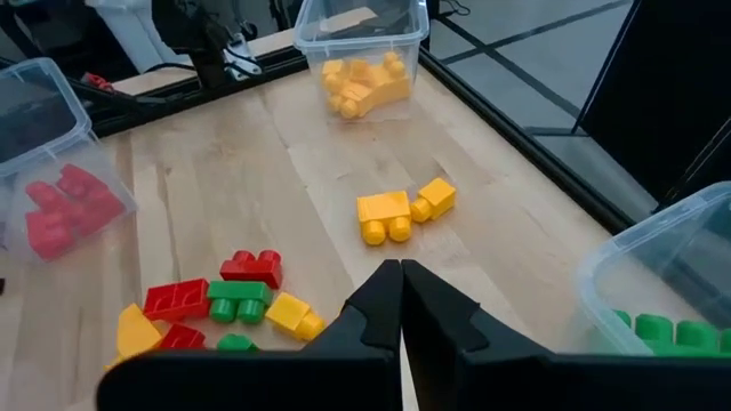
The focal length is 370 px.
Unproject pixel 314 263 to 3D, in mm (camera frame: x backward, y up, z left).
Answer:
(-450, -67, 64)

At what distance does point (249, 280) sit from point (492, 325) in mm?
390

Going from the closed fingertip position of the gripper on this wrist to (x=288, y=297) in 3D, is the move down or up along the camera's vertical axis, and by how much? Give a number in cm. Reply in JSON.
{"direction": "down", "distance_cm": 7.5}

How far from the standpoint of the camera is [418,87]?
2.158 ft

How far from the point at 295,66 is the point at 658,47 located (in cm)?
128.7

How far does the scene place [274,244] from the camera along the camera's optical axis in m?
0.47

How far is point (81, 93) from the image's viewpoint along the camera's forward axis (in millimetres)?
592

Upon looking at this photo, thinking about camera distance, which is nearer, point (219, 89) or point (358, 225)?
point (358, 225)

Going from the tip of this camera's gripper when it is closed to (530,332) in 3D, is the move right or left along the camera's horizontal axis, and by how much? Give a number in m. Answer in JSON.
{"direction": "right", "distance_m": 0.155}

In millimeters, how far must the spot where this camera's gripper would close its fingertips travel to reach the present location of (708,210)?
308

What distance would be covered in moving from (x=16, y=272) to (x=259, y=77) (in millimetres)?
476

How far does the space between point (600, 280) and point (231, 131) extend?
0.57 meters

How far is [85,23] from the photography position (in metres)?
2.21

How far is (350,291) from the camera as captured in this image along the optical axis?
0.42 m

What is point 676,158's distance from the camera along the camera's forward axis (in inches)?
50.77

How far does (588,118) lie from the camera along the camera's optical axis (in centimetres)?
163.5

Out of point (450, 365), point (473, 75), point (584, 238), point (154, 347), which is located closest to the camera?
point (450, 365)

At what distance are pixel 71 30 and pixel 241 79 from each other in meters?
2.35

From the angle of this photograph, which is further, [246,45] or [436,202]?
[246,45]

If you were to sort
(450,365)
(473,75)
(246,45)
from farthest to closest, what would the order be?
(473,75) → (246,45) → (450,365)

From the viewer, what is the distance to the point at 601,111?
1.56m

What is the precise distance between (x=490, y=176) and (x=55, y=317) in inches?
22.60

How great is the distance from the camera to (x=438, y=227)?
46.5 cm

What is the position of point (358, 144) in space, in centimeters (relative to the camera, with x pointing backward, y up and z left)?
(-57.7, 10.0, 1.4)

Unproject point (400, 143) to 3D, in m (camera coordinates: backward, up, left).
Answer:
(-0.569, 0.100, -0.051)

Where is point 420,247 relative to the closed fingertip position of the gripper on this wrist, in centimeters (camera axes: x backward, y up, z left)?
(-34.1, -2.9, -5.5)

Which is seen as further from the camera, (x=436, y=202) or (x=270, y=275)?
(x=436, y=202)
